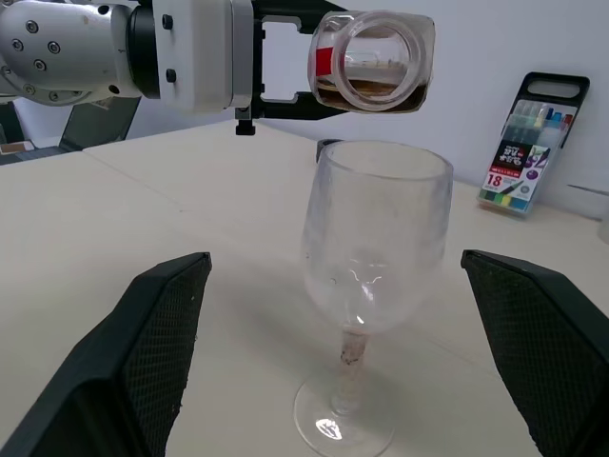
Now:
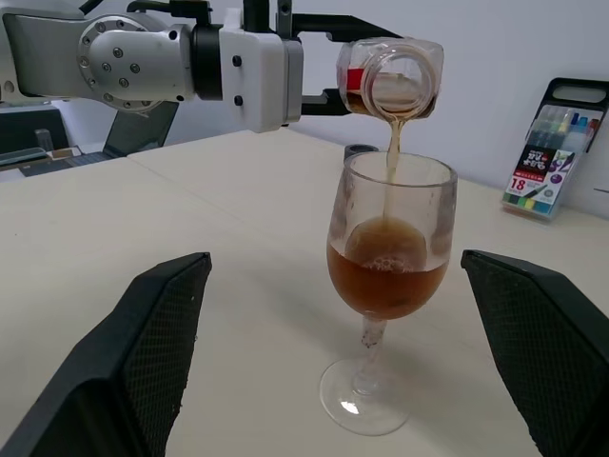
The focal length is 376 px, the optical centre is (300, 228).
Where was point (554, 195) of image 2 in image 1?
[530, 191]
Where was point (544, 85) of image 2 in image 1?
[519, 80]
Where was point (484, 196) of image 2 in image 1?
[460, 193]
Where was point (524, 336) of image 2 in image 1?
on the gripper
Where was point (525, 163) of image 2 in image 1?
[501, 158]
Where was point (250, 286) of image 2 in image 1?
[216, 292]
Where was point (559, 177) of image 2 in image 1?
[535, 173]
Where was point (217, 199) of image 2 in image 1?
[181, 196]
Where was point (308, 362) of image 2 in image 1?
[281, 379]
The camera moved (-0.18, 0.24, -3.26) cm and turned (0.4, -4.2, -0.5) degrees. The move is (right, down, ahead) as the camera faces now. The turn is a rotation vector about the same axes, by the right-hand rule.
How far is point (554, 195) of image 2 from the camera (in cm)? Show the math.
Same point in image 1: (530, 191)
Lens distortion: small
Without the rotation = (530, 191) rotated by (-0.4, 4.2, 0.5) degrees = (570, 194)
Parallax in x = 570 - 554 = 16 px
Pixels from centre = 570 - 300 = 270 px
Depth = (focal length * move right - pixels from centre * move ahead) / parallax = (376 * (-0.18) - 270 * (-3.26)) / 16 = (-67.68 - (-880.2)) / 16 = 812.52 / 16 = 50.8 cm
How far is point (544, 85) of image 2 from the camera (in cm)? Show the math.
Same point in image 1: (519, 80)
Lens distortion: small
Without the rotation = (519, 80) rotated by (-0.4, 4.2, 0.5) degrees = (558, 78)
Parallax in x = 558 - 544 = 14 px
Pixels from centre = 558 - 300 = 258 px
Depth = (focal length * move right - pixels from centre * move ahead) / parallax = (376 * (-0.18) - 258 * (-3.26)) / 14 = (-67.68 - (-841.08)) / 14 = 773.4 / 14 = 55.2 cm
